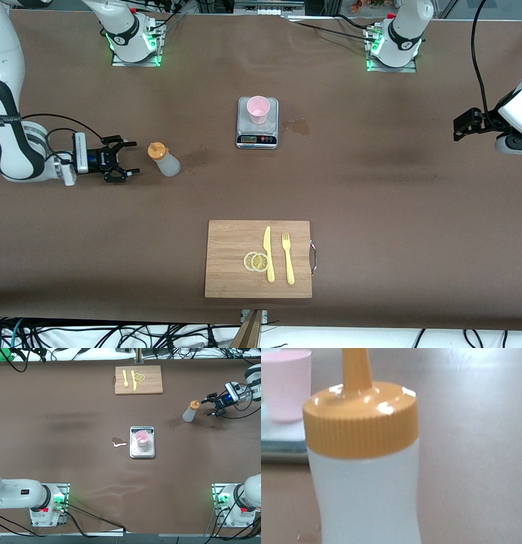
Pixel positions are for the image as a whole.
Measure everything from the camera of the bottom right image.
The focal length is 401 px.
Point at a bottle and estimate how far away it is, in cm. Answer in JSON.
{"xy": [366, 540], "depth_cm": 18.2}
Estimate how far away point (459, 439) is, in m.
0.534
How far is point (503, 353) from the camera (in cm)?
100.3
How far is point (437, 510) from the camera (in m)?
0.381
